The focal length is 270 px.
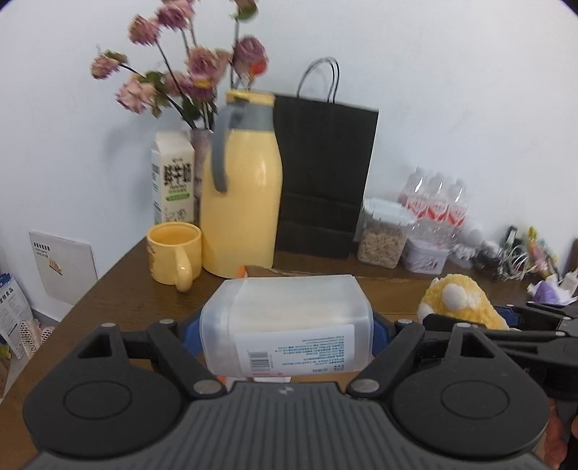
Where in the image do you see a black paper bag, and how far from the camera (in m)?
(323, 174), 0.533 m

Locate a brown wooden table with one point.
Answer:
(119, 289)

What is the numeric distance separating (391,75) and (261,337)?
0.67 metres

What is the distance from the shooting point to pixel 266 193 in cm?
42.7

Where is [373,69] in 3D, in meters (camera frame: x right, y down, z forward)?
(0.207, -0.412, 0.525)

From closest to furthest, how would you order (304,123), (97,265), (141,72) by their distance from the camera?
(304,123)
(141,72)
(97,265)

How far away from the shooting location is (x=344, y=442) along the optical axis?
41 mm

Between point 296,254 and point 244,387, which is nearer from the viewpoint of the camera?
point 244,387

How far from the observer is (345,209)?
0.55m

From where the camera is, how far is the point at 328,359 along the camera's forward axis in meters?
0.11

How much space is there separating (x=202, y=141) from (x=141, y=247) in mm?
256

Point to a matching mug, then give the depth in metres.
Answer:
(175, 255), 0.384 metres

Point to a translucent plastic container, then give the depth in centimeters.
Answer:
(287, 318), 10.9 centimeters

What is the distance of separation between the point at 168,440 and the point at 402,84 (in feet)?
2.36

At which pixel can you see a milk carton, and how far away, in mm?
[172, 177], 479 mm

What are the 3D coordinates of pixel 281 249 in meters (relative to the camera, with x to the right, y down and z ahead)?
(-0.012, 0.017, 0.596)

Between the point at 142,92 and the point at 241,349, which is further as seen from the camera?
the point at 142,92

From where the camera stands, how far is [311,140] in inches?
20.16

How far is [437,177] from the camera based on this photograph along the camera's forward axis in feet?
1.97

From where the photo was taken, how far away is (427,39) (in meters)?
0.47

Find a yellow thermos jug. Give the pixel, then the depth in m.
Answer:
(241, 188), 0.401 m

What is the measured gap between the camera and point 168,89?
0.45m

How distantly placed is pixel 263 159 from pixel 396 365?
1.247 feet
